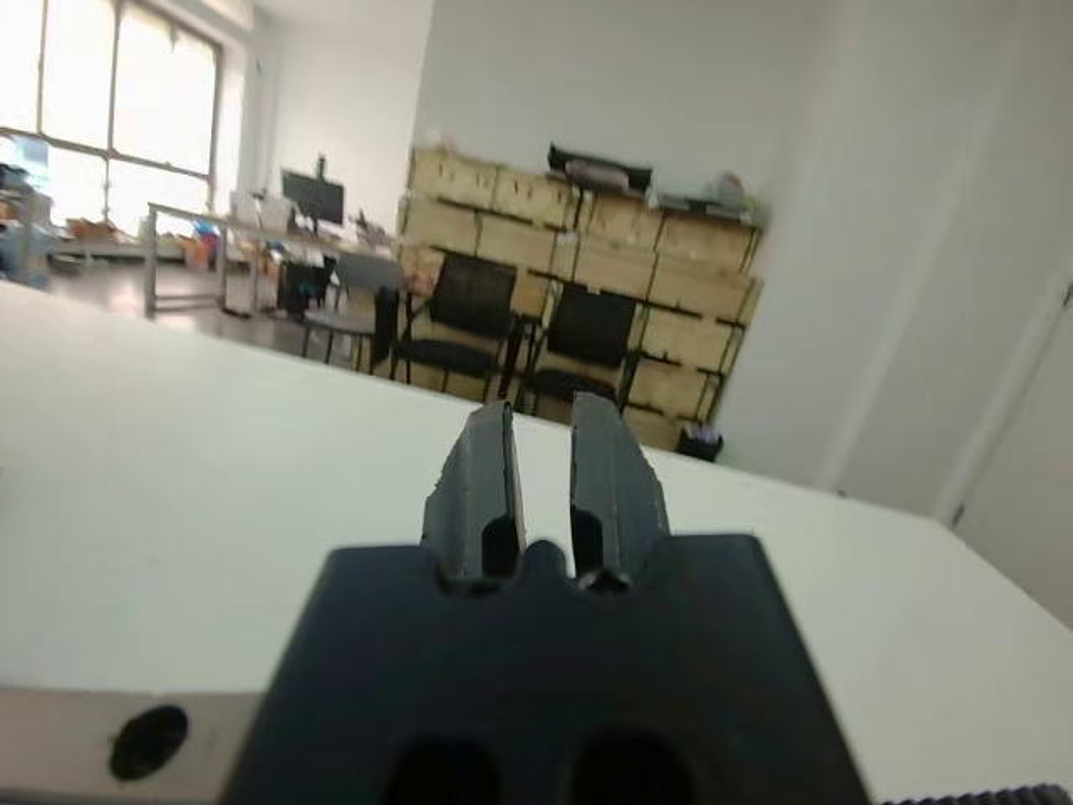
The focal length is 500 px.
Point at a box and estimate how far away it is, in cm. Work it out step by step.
Pixel: (441, 175)
Edge pixels: (410, 167), (494, 185)
Apparent span = sqrt((494 - 410)^2 + (185 - 167)^2) = 86 px
Real span ≈ 59.5 cm
Distance = focal length * real span / apparent span = 500 * 59.5 / 86 = 345.9 cm
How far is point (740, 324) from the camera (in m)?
2.93
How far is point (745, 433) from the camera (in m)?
2.88
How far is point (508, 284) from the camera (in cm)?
292.2
